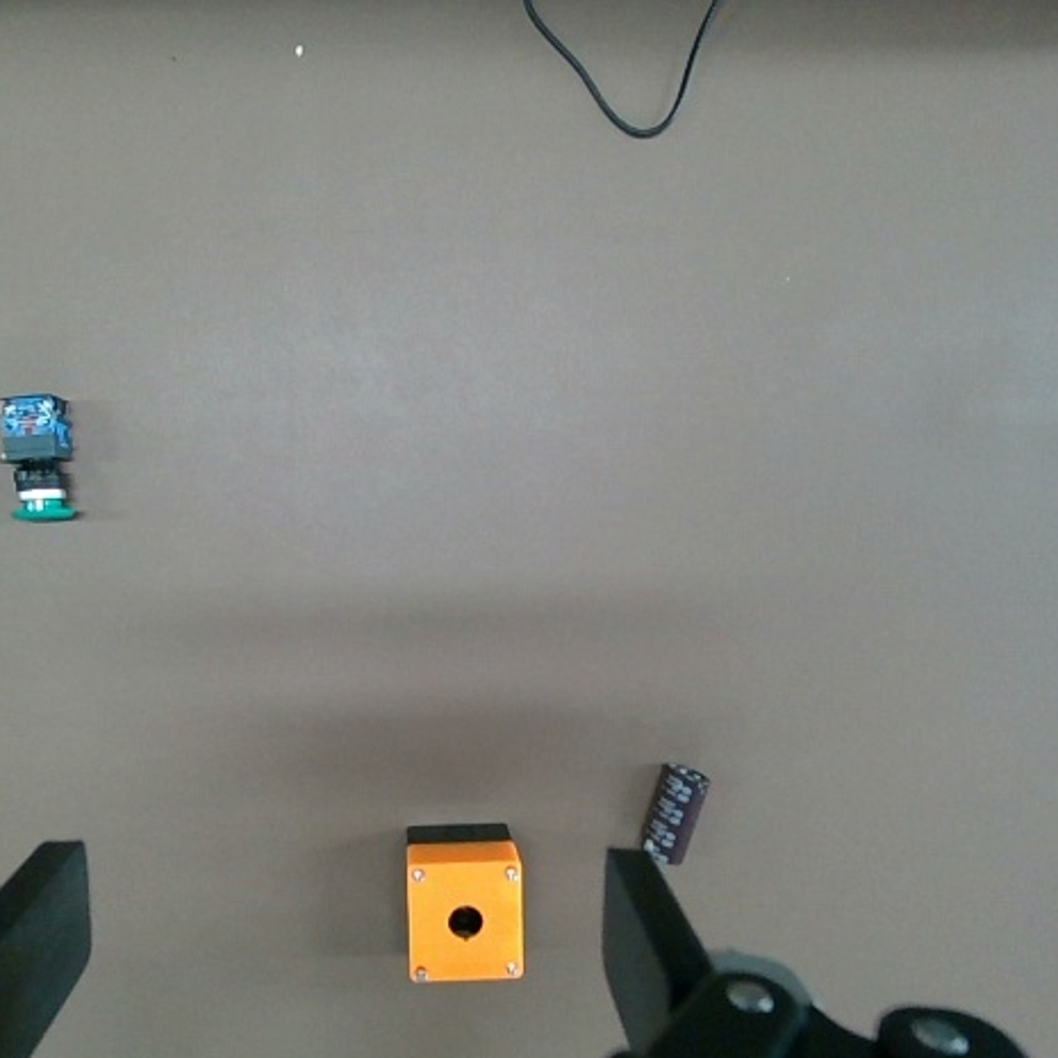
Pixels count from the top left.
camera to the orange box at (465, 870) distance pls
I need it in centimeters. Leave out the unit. 55.4
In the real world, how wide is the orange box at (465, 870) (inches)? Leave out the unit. 2.8
